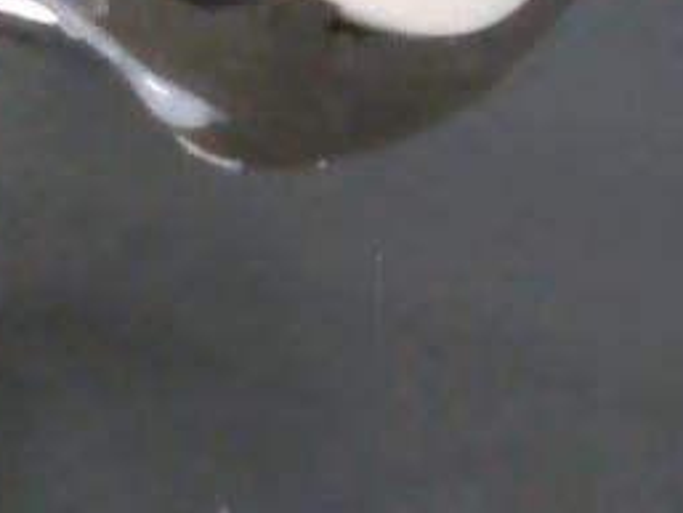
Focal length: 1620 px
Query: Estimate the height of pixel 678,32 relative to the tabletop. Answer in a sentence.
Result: Pixel 678,32 is 0 mm above the tabletop.
